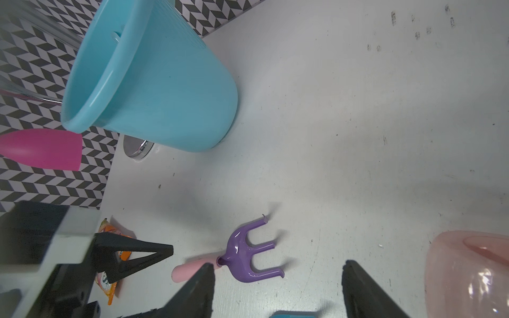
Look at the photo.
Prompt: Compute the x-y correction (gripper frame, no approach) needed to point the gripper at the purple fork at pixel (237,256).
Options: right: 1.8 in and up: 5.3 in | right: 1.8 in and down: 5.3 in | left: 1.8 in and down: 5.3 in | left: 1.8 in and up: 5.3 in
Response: left: 1.8 in and down: 5.3 in

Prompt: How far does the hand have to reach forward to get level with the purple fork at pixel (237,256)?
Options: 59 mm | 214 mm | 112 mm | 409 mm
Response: 112 mm

